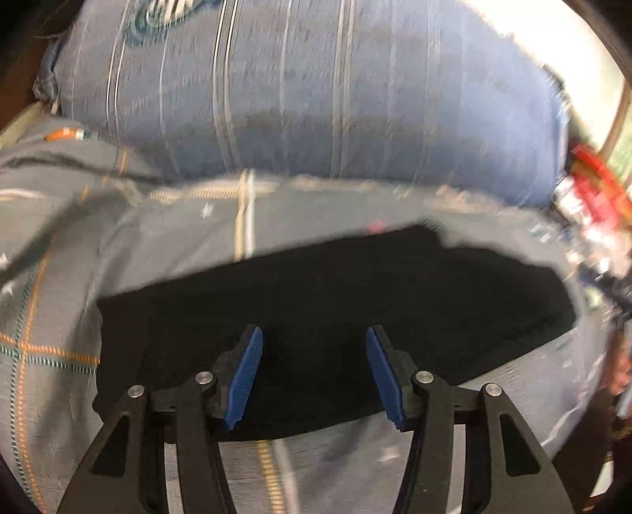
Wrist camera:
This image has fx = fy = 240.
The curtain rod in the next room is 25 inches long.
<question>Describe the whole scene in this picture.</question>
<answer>A dark piece of folded fabric lies on a grey cloth decorated with coloured lines and small stars, with a blue striped cushion behind it. Two black gripper fingers with blue pads reach in from the bottom, and some blurry red items are at the right edge.</answer>
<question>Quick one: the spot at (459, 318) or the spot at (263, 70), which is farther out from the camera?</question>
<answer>The spot at (263, 70).</answer>
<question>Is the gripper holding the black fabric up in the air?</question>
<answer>No, the black fabric is lying on the grey cloth.</answer>
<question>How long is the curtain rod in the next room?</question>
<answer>25 inches</answer>
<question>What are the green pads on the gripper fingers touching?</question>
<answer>The pads are blue, not green, and they aren't gripping anything.</answer>
